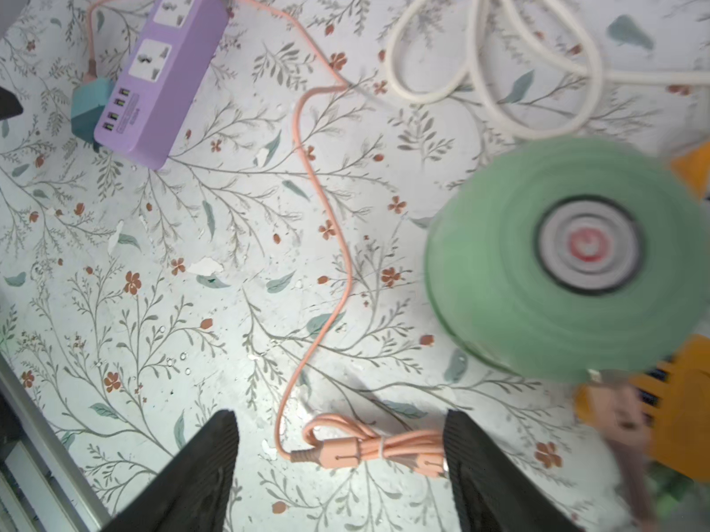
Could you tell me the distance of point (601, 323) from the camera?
0.091m

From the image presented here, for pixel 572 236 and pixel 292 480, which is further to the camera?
pixel 292 480

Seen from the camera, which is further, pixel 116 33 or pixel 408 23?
pixel 116 33

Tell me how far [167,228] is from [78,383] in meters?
0.146

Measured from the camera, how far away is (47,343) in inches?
10.16

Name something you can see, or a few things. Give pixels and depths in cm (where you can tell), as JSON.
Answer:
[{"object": "orange power strip", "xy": [703, 405]}, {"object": "mint green grinder", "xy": [563, 257], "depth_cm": 9.5}]

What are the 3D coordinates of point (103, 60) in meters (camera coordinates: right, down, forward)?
(-0.267, -0.204, 0.297)

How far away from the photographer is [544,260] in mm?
96

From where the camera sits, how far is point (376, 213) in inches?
8.82

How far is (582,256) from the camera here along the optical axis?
9.4 cm

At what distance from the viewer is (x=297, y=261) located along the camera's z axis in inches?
9.03

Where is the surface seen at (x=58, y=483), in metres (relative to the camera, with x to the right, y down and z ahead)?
(-0.247, 0.169, 0.238)

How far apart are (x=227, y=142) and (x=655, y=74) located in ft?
1.028

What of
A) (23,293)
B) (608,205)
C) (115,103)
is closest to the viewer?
(608,205)

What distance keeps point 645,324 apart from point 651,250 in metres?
0.020

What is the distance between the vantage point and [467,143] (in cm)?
22.0

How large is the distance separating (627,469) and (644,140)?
0.204 meters

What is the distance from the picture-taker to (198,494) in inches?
2.89
